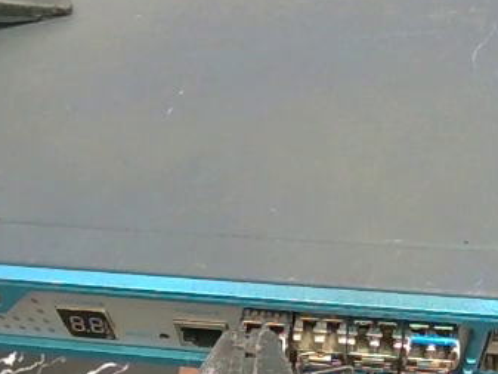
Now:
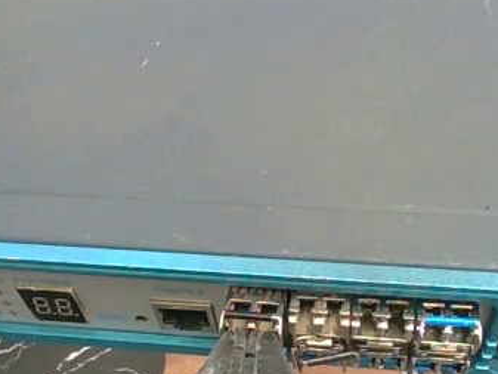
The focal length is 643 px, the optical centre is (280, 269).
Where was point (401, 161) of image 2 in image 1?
[393, 201]
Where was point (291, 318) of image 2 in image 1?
[296, 336]
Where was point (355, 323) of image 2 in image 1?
[351, 341]
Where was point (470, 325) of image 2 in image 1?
[450, 344]
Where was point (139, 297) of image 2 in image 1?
[163, 318]
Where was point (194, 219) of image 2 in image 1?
[213, 249]
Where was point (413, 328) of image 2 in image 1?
[401, 346]
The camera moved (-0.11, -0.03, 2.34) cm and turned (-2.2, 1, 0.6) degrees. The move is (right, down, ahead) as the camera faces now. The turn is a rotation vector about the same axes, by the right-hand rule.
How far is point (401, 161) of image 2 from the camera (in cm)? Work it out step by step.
In image 1: (393, 201)
Lens distortion: small
Without the rotation = (393, 201) rotated by (2.2, -1, -0.6) degrees = (381, 175)
Shift in x = 381 - 401 = -20 px
Pixels from centre = 381 - 280 = 101 px
Depth = (focal length * move right - pixels from centre * move ahead) / shift = (643 * (-0.11) - 101 * 2.34) / (-20) = (-70.73 - 236.34) / (-20) = -307.07 / (-20) = 15.4 cm
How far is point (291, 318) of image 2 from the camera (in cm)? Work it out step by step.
In image 1: (296, 336)
Lens distortion: small
Without the rotation = (296, 336) rotated by (2.2, -1, -0.6) degrees = (285, 311)
Shift in y = 311 - 318 = -7 px, too small to triangulate
Depth ~ 14.4 cm
